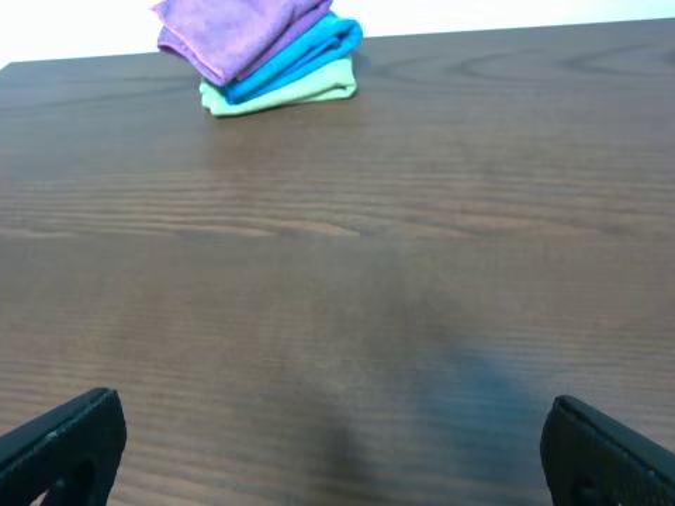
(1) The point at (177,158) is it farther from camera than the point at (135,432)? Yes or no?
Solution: yes
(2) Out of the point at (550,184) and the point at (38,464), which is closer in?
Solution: the point at (38,464)
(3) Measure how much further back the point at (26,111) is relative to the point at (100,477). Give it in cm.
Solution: about 42.8 centimeters
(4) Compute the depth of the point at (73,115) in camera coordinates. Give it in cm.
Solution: about 49.3 centimeters
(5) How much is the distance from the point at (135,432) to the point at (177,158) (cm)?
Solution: about 25.5 centimeters
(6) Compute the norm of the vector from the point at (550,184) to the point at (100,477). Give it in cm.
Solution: about 33.6 centimeters
